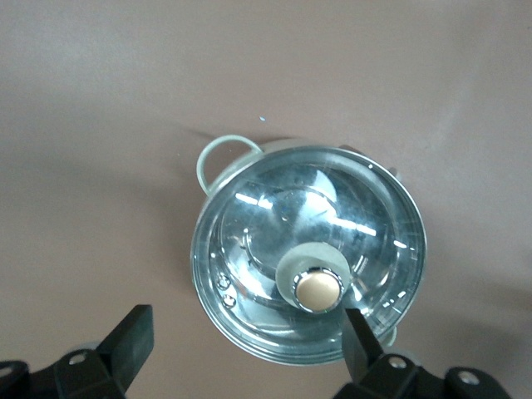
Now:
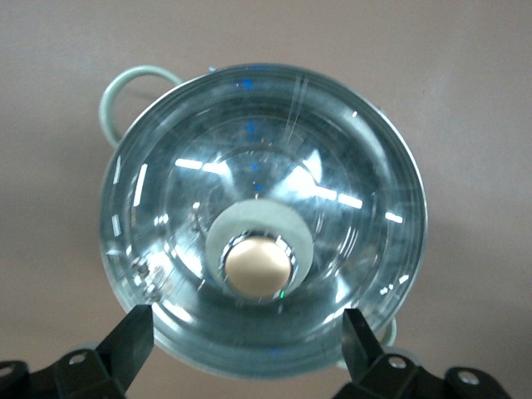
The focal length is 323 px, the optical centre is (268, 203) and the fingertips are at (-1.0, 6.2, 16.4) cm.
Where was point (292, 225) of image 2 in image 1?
[337, 261]
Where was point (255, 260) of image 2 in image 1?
[317, 287]
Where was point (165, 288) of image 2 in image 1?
[233, 297]
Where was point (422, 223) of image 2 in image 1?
[423, 250]
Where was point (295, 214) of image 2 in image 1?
[338, 253]
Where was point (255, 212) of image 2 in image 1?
[312, 251]
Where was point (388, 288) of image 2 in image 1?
[389, 302]
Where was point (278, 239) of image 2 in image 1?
[329, 272]
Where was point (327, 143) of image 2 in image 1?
[348, 185]
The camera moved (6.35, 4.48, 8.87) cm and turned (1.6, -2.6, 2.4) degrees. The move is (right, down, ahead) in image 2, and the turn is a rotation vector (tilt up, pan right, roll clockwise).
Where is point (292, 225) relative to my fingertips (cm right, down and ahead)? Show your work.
Match in image 1: (337, 261)
Lens distortion: small
With the camera's turn undone = (337, 261) rotated by (-1.6, 2.6, -2.4) degrees = (356, 268)
Disparity in x = 356 − 292 = 64 px
Pixels from centre = 356 − 268 = 88 px
Depth = (focal length × move right − pixels from centre × move ahead) / disparity = (323 × 6.35 − 88 × 8.87) / 64 = (2051.05 − 780.56) / 64 = 1270.49 / 64 = 19.9 cm
Right of the camera = (x − centre x) × depth / focal length = (292 − 268) × 19.9 / 323 = 1.5 cm
Down from the camera = (y − centre y) × depth / focal length = (225 − 203) × 19.9 / 323 = 1.4 cm
Offset = (right, down, depth) − fingertips = (1.5, 1.4, 19.9) − (-1.0, 6.2, 16.4) = (2.5, -4.8, 3.5) cm
Between the fingers? no
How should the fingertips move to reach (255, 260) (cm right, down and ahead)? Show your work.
Match in image 1: (317, 287)
Lens distortion: small
With the camera's turn undone = (317, 287) rotated by (-1.6, 2.6, -2.4) degrees = (336, 295)
Disparity in x = 336 − 255 = 81 px
Pixels from centre = 336 − 268 = 68 px
Depth = (focal length × move right − pixels from centre × move ahead) / disparity = (323 × 6.35 − 68 × 8.87) / 81 = (2051.05 − 603.16) / 81 = 1447.89 / 81 = 17.9 cm
Right of the camera = (x − centre x) × depth / focal length = (255 − 268) × 17.9 / 323 = -0.7 cm
Down from the camera = (y − centre y) × depth / focal length = (260 − 203) × 17.9 / 323 = 3.2 cm
Offset = (right, down, depth) − fingertips = (-0.7, 3.2, 17.9) − (-1.0, 6.2, 16.4) = (0.3, -3.0, 1.5) cm
Between the fingers? no
